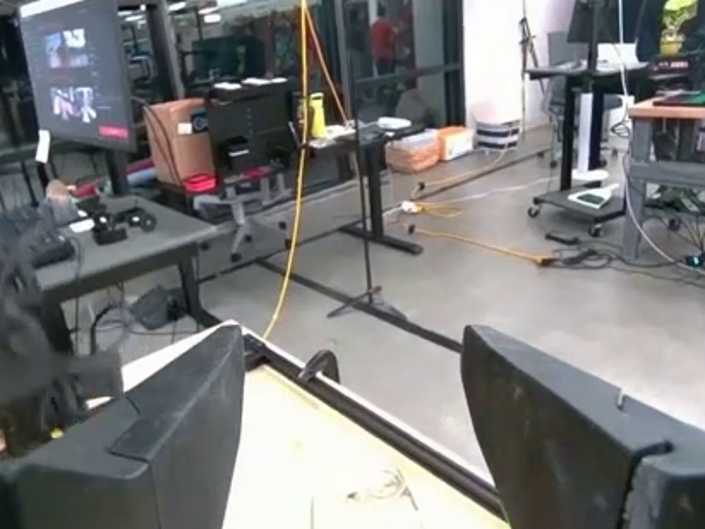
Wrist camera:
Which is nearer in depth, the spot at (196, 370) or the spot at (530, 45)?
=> the spot at (196, 370)
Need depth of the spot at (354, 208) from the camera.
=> 4.43 m
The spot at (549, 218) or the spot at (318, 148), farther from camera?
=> the spot at (549, 218)
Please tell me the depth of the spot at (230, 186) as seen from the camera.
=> 2.64 m
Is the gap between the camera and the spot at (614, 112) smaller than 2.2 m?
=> no
